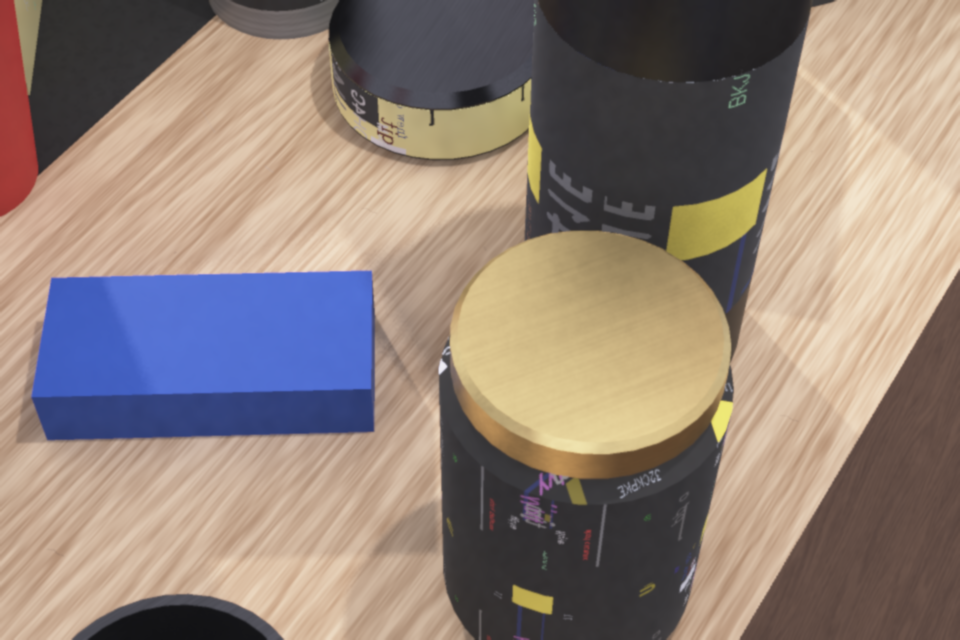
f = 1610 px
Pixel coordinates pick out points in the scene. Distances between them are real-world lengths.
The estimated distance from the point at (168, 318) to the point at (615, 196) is 16.2 cm.
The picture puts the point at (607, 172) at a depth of 45.4 cm.
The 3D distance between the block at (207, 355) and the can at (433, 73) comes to 14.1 cm.
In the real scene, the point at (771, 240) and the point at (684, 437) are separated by 21.0 cm, point to point.
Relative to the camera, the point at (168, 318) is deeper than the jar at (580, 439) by 14.7 cm.
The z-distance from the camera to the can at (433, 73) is 58.9 cm.
